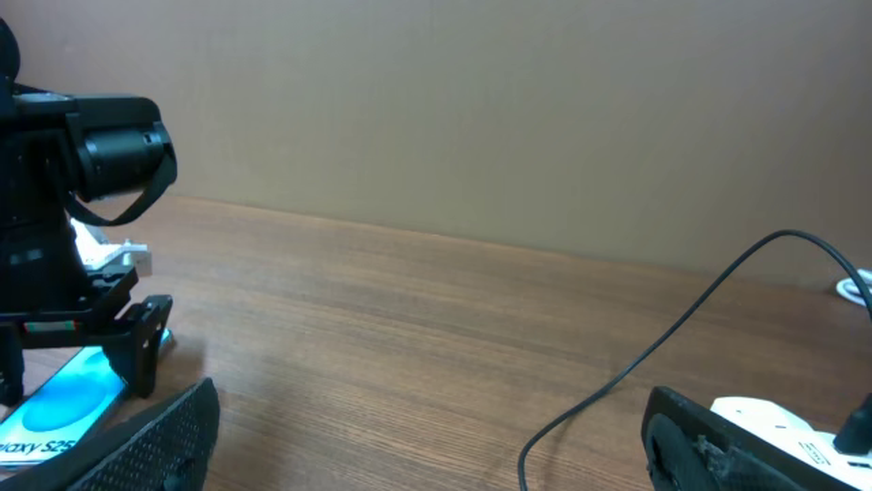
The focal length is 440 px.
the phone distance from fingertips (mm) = 346
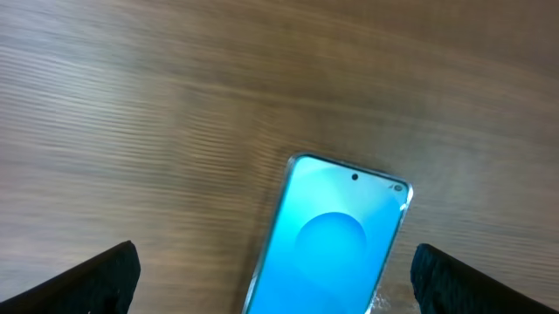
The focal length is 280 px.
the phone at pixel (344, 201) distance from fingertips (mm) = 64
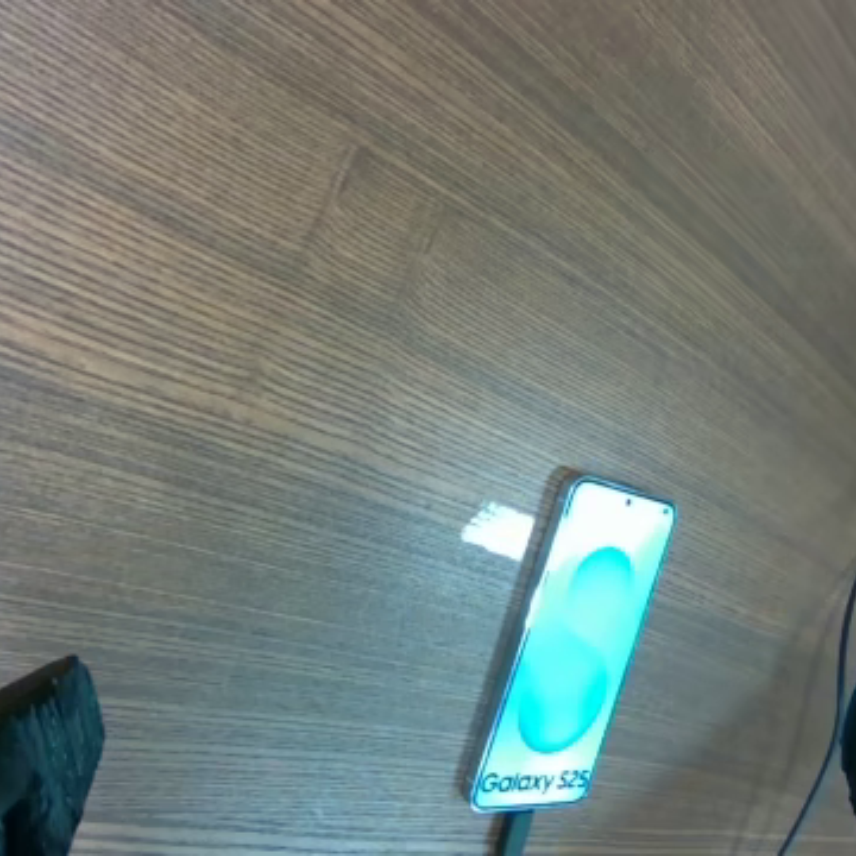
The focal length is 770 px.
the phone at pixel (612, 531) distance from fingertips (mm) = 243
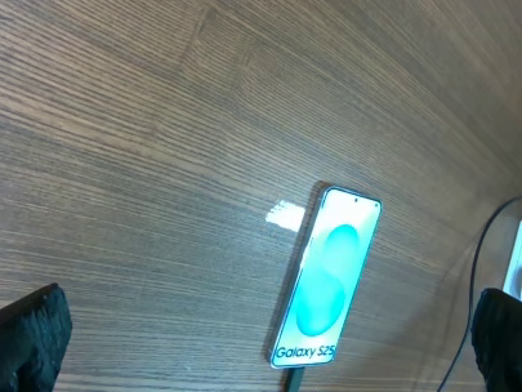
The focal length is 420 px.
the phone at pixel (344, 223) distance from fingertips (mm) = 243
